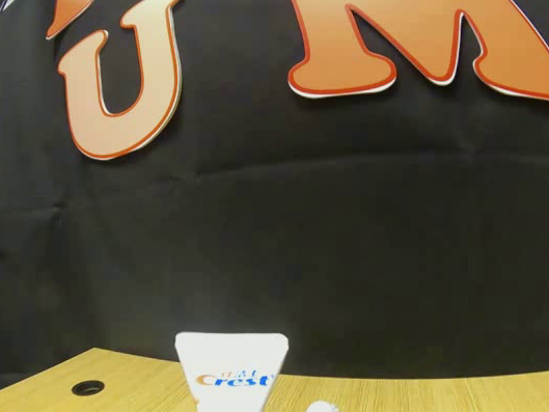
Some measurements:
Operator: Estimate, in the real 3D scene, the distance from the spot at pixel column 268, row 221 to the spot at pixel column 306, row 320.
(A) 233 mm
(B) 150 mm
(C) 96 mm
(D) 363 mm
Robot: B
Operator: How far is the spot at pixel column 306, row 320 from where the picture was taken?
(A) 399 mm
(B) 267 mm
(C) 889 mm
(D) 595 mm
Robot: A
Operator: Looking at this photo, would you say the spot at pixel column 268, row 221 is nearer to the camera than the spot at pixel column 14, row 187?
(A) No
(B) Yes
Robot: B
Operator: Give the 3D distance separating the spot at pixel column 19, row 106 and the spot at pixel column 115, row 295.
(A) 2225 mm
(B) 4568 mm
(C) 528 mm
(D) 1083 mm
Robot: C
